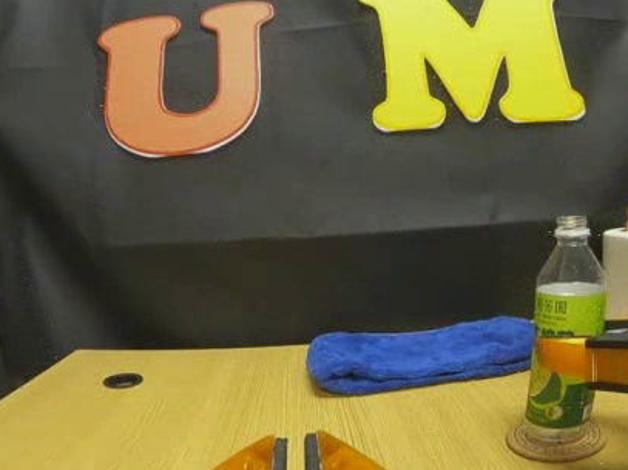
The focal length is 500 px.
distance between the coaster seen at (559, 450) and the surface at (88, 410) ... 47 centimetres
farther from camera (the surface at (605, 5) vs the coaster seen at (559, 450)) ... the surface at (605, 5)
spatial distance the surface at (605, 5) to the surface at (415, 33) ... 35 centimetres
